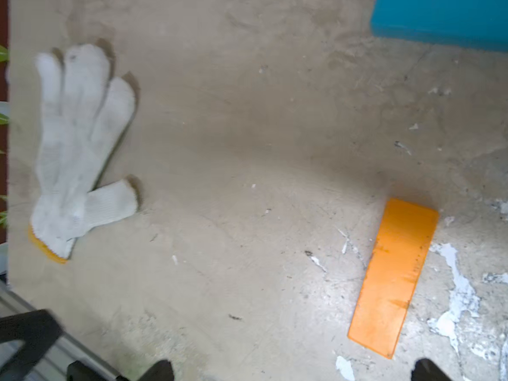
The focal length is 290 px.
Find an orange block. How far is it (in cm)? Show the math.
Location: (409, 221)
Edge pixels: (369, 348), (414, 204)
Apparent span = √((414 − 369)² + (348 − 204)²) = 151 px
True span ≈ 8.6 cm
Depth = focal length × true span / apparent span = 290 × 8.6 / 151 = 16.5 cm
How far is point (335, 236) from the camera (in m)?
0.196
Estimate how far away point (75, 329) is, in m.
0.334
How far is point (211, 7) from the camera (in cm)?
21.7
